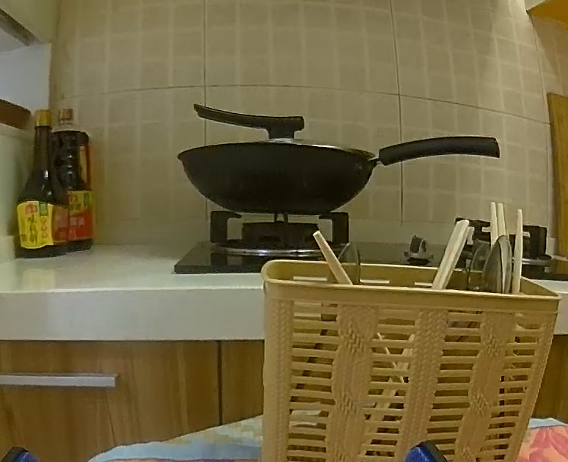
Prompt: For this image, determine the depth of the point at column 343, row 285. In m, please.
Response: 0.235 meters.

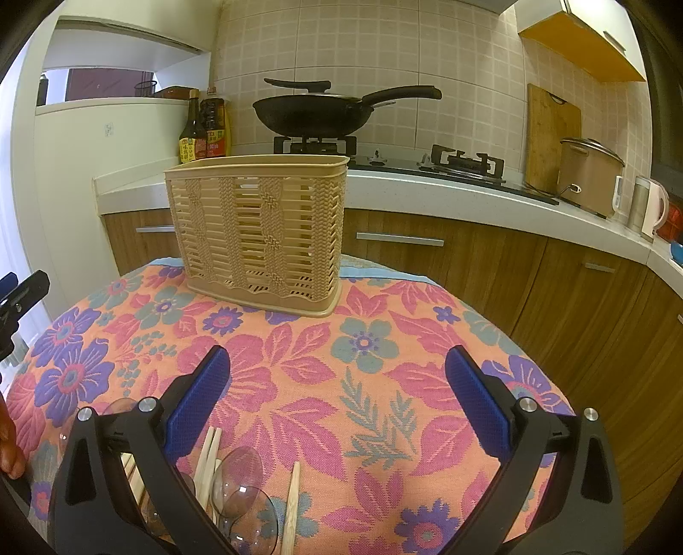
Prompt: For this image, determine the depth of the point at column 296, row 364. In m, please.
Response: 0.203 meters.

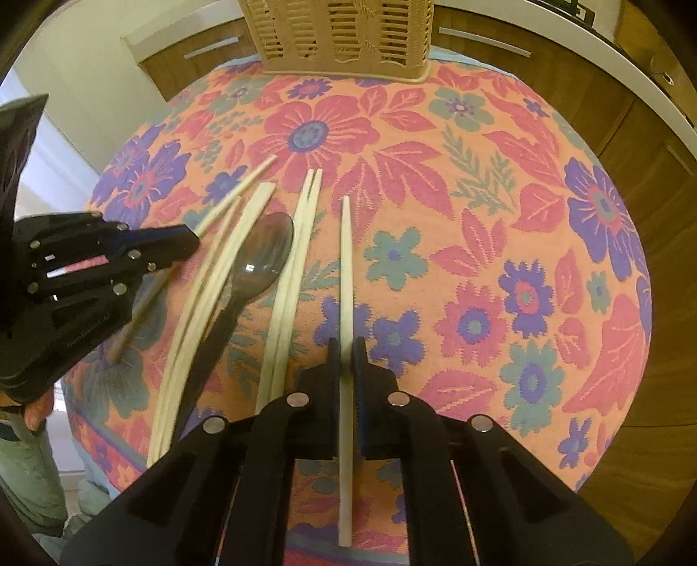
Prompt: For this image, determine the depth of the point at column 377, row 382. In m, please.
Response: 0.088 meters.

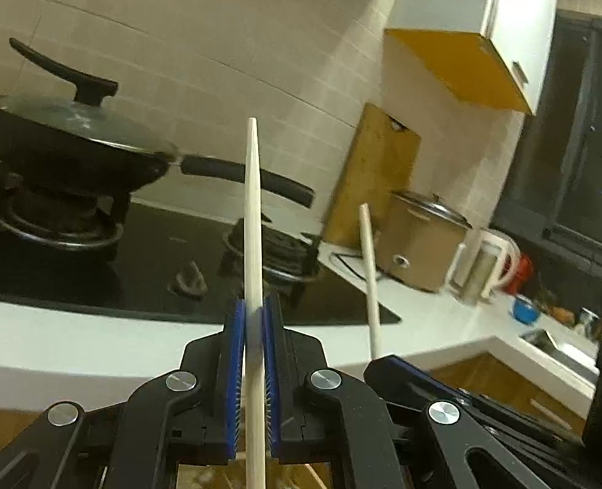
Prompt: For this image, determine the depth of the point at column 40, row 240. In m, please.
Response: 0.392 meters.

